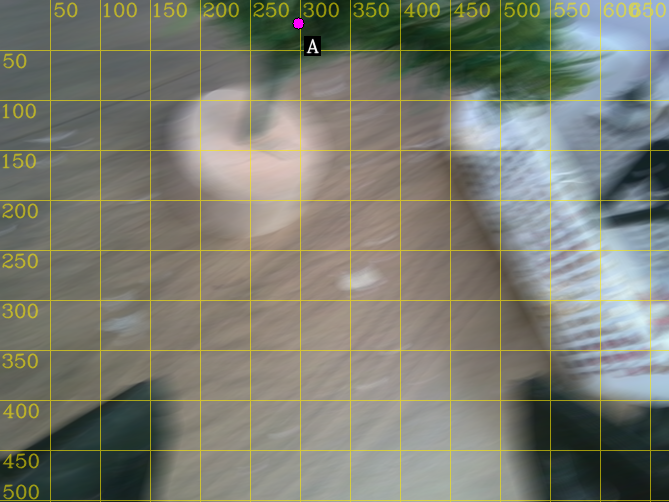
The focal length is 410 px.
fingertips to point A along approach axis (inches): 4.0
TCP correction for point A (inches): 0.6 to the left and 3.4 up
